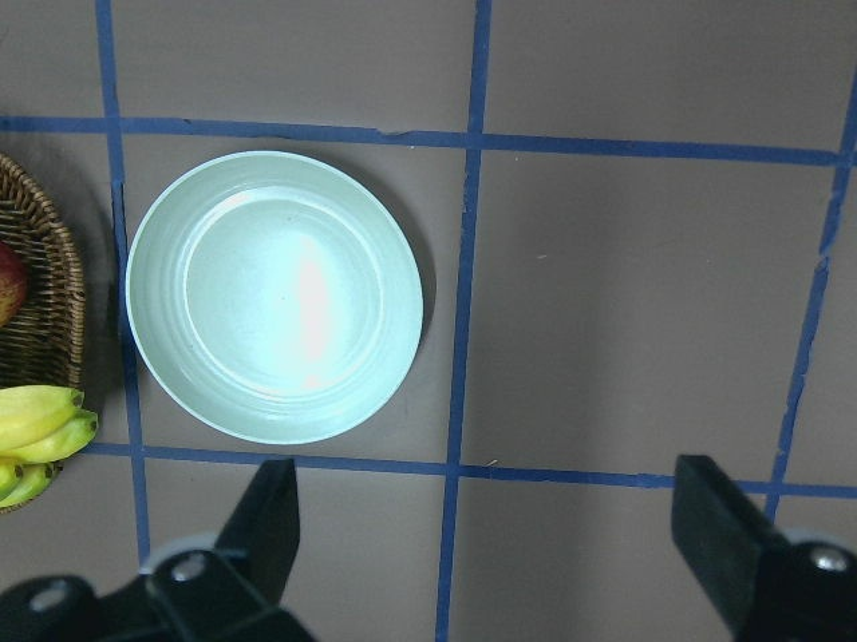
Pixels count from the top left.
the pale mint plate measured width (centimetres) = 19.3
